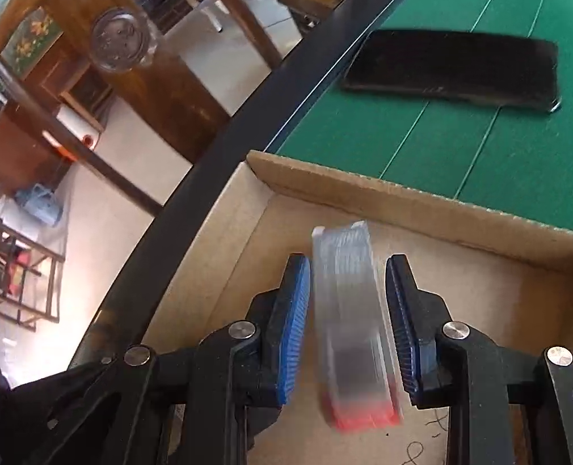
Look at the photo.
Which one's nearer, the point at (514, 359) or the point at (534, 33)? Answer in a sentence. Answer: Out of the point at (514, 359) and the point at (534, 33), closest to the camera is the point at (514, 359).
From where this photo was taken, how far away is the point at (96, 206)? Answer in a sentence. Answer: The range from the camera to the point at (96, 206) is 180.5 cm.
Give me the direct distance from the point at (96, 206) to the point at (57, 153). Answer in a sentence. Answer: The point at (57, 153) lies at a distance from the point at (96, 206) of about 78.6 cm.
